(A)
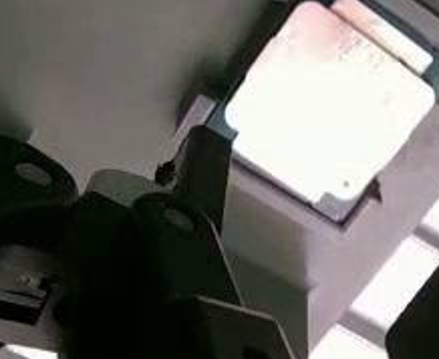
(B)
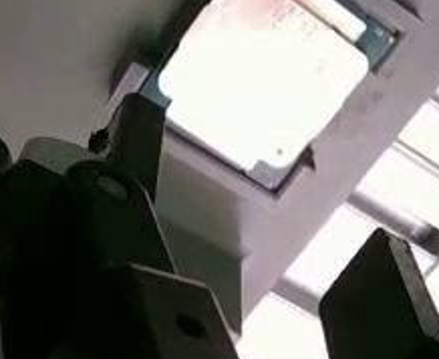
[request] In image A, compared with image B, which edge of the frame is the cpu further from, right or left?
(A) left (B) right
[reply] A
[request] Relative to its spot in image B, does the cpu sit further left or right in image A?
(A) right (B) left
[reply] A
